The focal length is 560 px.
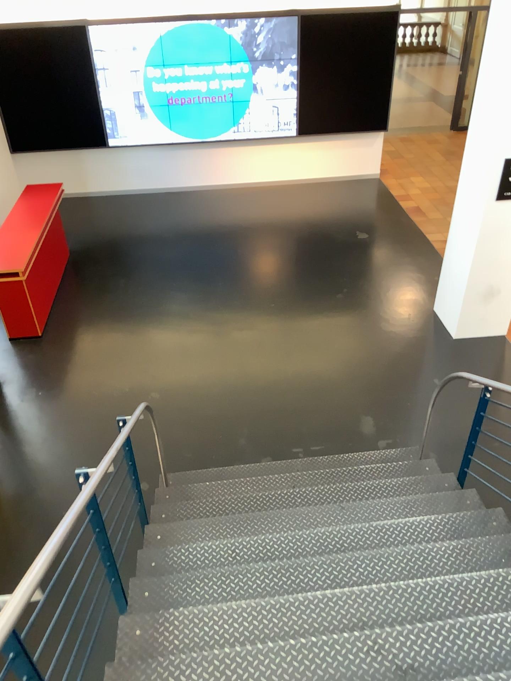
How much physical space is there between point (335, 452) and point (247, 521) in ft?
5.18

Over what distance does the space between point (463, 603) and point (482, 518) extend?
87 cm

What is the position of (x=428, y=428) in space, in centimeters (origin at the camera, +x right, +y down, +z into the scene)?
(133, 73, 431)

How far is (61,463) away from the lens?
4.88 m

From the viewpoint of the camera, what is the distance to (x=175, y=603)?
267cm

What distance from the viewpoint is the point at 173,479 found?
461 centimetres

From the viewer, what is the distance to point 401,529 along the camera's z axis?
3.26 metres

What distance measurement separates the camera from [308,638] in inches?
91.3

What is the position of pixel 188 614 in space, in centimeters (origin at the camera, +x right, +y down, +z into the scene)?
(-30, 128, 256)

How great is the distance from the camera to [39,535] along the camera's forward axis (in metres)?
4.48

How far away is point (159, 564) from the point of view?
3.07 metres

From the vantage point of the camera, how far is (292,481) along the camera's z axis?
4246 millimetres

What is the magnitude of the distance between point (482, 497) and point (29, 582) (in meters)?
2.95

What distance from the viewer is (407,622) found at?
2.43 meters

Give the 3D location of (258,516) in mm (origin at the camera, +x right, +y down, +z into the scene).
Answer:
(24, 1180, 3641)
